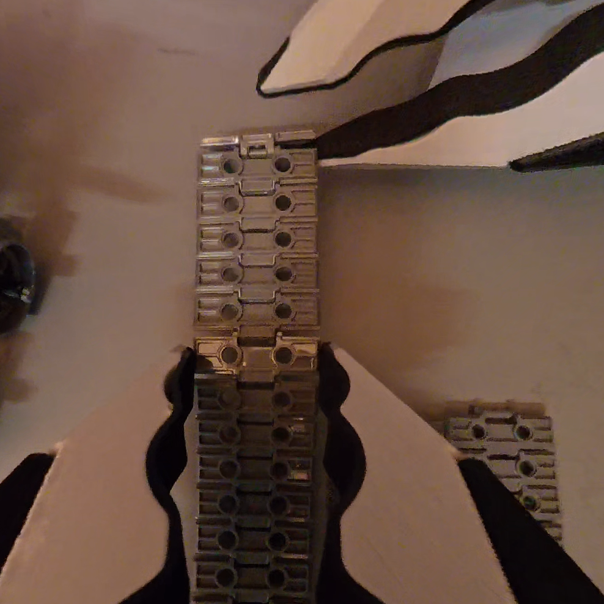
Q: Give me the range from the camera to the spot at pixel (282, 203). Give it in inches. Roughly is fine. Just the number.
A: 7
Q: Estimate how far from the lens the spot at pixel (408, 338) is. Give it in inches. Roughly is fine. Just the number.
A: 7
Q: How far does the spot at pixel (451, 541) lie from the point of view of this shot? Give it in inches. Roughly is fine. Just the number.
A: 3
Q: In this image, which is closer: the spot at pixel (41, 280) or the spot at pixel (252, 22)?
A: spot at pixel (41, 280)
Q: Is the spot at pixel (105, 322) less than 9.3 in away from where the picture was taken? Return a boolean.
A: True
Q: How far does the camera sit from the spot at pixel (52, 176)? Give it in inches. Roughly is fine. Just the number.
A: 8
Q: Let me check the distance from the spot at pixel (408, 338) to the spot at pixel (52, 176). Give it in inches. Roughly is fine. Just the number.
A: 6
